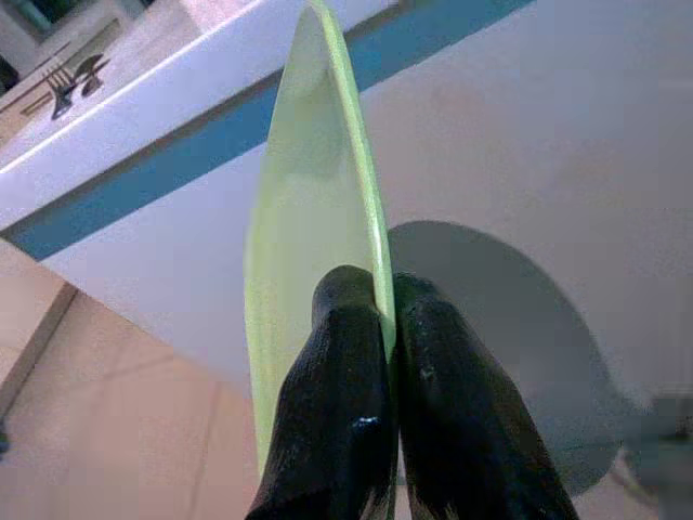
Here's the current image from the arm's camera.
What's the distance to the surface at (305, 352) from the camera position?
The depth is 2.7 inches.
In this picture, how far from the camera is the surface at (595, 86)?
Roughly 10.6 inches.
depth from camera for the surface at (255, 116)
Close to 11.3 inches.
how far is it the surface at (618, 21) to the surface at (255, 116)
roughly 8.6 inches
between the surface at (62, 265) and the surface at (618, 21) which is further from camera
That's the surface at (62, 265).
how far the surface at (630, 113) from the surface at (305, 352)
Somewhere around 12.0 inches.
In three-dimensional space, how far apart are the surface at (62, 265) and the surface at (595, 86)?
I'd say 17.9 inches.
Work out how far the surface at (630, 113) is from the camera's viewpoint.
It's roughly 11.1 inches from the lens.
